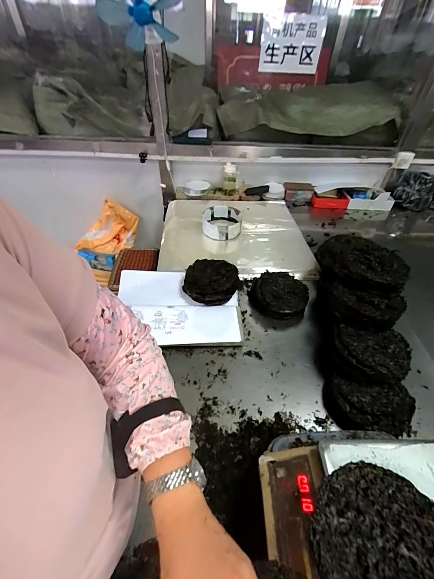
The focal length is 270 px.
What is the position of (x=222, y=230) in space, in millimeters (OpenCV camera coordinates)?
(25, -292, 1318)

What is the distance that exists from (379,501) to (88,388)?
45.3 cm

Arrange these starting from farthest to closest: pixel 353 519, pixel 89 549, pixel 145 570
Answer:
1. pixel 145 570
2. pixel 353 519
3. pixel 89 549

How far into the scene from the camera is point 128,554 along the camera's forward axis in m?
0.57

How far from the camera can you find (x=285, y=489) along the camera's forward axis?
0.48 metres

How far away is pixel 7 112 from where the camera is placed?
1594 mm

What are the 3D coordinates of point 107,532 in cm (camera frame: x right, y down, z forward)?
(-13.9, 30.8, 33.9)

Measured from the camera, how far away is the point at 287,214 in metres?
1.62

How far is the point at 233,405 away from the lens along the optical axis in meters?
0.80

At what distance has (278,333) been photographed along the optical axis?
101.4 cm

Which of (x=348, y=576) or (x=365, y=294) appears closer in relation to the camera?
(x=348, y=576)

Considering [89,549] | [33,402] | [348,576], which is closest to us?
[33,402]

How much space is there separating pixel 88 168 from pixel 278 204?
3.986 ft

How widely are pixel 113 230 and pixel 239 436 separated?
1582mm

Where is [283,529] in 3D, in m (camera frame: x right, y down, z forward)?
(0.111, 0.400, 0.446)

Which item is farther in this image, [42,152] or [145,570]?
[42,152]

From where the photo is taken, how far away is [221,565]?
23.2 centimetres

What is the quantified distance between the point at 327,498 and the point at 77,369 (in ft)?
1.34

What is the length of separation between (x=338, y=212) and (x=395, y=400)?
1.27 meters

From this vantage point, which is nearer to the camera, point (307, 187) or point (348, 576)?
point (348, 576)

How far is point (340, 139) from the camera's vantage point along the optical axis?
1.61 metres

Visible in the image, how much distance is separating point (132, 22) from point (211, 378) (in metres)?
1.35

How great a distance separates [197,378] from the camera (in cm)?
84.9
